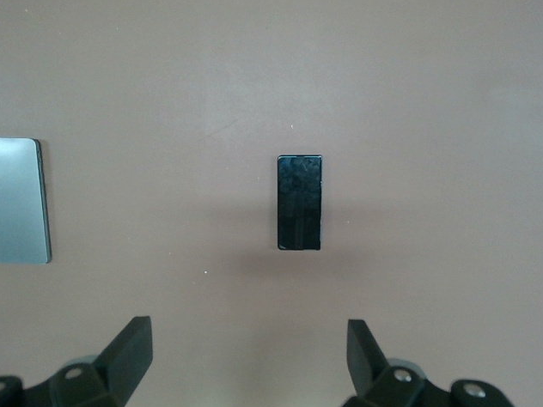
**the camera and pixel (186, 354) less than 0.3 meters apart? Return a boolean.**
False

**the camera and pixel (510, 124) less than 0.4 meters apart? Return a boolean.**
False

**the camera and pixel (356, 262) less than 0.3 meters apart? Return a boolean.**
False

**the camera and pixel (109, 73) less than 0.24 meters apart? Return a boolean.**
False

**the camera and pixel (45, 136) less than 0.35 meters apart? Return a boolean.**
False

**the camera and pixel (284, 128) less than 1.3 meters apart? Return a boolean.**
True

